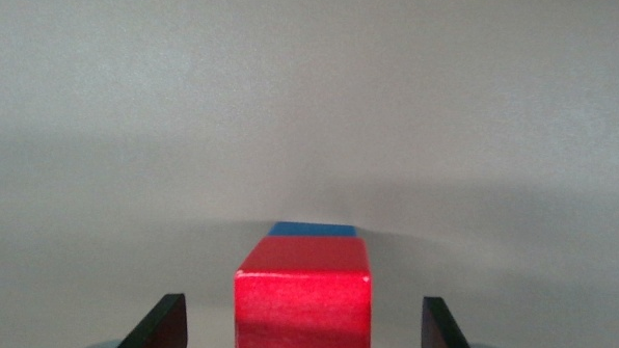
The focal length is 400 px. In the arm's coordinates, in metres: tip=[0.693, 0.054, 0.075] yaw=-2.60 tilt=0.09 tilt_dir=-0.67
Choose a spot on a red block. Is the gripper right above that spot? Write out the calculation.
Red block: at (302, 330)
Where the gripper would land: (308, 306)
Error right in the image ~ 0.000 m
Error up in the image ~ -0.001 m
Image right, in the arm's axes = (cos(yaw), sin(yaw)) = (cos(-2.60), sin(-2.60)) = (-0.857, -0.516)
Image up, in the arm's axes = (-sin(yaw), cos(yaw)) = (0.516, -0.857)
Move = error right * image right + error up * image up = 0.000 * (-0.857, -0.516) + (-0.001) * (0.516, -0.857) = (-0.001, 0.001) m
New position = tip + move = (0.693, 0.054) + (-0.001, 0.001) = (0.692, 0.055) m
Length of the move = sqrt((-0.001)**2 + 0.001**2) = 0.001 m
Lined up (within 0.02 m)? 0.001 < 0.02, so yes
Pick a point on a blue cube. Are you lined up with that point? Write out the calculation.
Blue cube: at (312, 230)
Where the gripper would land: (308, 306)
Error right in the image ~ -0.003 m
Error up in the image ~ 0.018 m
Image right, in the arm's axes = (cos(yaw), sin(yaw)) = (cos(-2.60), sin(-2.60)) = (-0.857, -0.516)
Image up, in the arm's axes = (-sin(yaw), cos(yaw)) = (0.516, -0.857)
Move = error right * image right + error up * image up = -0.003 * (-0.857, -0.516) + 0.018 * (0.516, -0.857) = (0.012, -0.014) m
New position = tip + move = (0.693, 0.054) + (0.012, -0.014) = (0.705, 0.040) m
Length of the move = sqrt(0.012**2 + (-0.014)**2) = 0.018 m
Lined up (within 0.02 m)? 0.018 < 0.02, so yes
